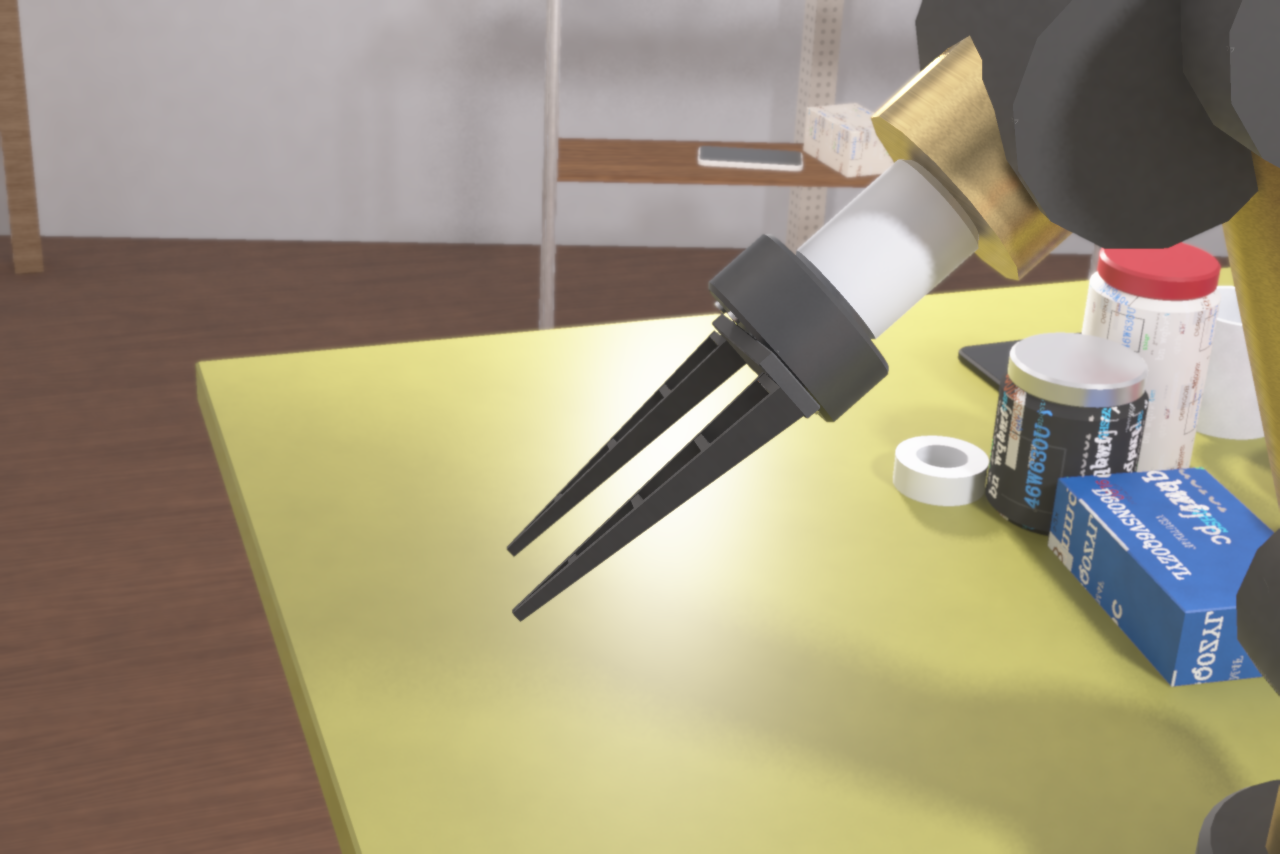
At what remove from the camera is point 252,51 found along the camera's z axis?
3923 millimetres

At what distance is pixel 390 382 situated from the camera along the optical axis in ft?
4.147

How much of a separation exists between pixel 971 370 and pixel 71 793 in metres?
1.463

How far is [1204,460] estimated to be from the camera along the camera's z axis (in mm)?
1212

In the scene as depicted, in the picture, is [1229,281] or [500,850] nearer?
[500,850]

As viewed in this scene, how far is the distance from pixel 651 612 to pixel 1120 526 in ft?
0.839

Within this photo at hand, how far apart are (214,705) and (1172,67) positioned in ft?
6.933

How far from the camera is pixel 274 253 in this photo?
4028mm

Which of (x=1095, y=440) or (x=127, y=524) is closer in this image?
(x=1095, y=440)

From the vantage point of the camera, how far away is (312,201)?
13.354 feet

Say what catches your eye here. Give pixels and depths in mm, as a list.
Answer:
- jar (1063, 421): 1074 mm
- box (1163, 564): 996 mm

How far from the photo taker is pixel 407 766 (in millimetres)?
884

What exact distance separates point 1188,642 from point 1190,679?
0.91 inches

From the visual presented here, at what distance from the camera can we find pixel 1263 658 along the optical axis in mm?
774

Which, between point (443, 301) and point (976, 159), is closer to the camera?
point (976, 159)

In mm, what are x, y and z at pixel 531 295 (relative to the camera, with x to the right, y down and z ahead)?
(-219, -265, 3879)

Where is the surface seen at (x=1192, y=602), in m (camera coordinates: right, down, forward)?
(0.276, 0.088, 0.962)

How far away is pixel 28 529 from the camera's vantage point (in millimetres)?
2930
